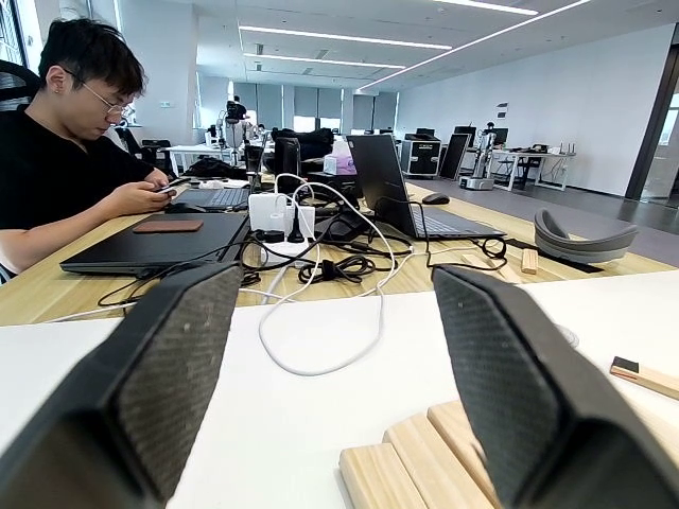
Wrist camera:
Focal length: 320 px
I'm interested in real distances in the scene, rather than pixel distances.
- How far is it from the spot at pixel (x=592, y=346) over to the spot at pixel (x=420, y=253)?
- 13.5 inches
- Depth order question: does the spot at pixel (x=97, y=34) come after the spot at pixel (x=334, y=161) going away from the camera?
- No
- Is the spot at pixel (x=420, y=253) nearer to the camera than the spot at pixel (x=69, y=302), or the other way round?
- The spot at pixel (x=69, y=302)
